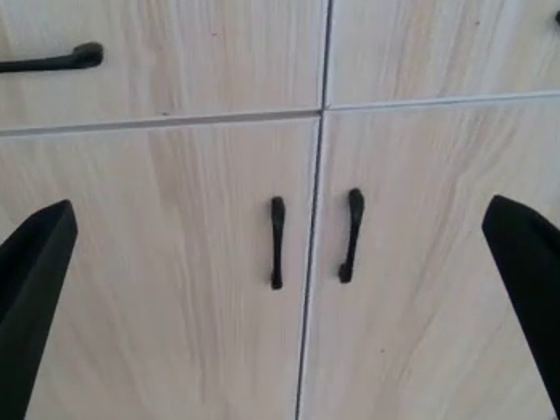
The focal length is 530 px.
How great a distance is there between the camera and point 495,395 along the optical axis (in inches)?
33.46

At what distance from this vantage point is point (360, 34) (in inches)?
15.19

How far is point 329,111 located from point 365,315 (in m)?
0.298

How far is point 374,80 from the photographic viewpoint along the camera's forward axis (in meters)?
0.414

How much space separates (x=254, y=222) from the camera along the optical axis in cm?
50.0

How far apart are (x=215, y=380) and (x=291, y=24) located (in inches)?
20.12

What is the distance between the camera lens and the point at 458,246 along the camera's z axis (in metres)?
0.571

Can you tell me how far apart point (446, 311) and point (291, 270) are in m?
0.223

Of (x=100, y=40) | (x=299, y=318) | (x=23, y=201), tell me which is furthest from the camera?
(x=299, y=318)

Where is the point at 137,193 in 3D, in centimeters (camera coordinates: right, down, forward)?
(-12.5, -1.4, 45.7)

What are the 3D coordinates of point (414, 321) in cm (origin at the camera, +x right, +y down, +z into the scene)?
(16.6, 13.9, 65.6)

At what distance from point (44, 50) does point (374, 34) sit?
0.760 feet

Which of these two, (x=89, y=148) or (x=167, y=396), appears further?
(x=167, y=396)

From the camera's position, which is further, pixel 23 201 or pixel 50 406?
pixel 50 406

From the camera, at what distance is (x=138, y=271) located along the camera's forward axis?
53.1 centimetres

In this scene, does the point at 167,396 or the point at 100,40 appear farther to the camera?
the point at 167,396

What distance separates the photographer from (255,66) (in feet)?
1.277

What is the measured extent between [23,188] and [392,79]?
0.317 meters

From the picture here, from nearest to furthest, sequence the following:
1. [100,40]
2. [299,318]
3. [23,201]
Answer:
[100,40] → [23,201] → [299,318]

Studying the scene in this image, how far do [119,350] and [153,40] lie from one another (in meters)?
0.417

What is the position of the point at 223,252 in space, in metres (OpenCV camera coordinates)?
(-0.057, 0.044, 0.524)

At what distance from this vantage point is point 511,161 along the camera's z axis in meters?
0.500

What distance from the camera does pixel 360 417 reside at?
2.830 ft
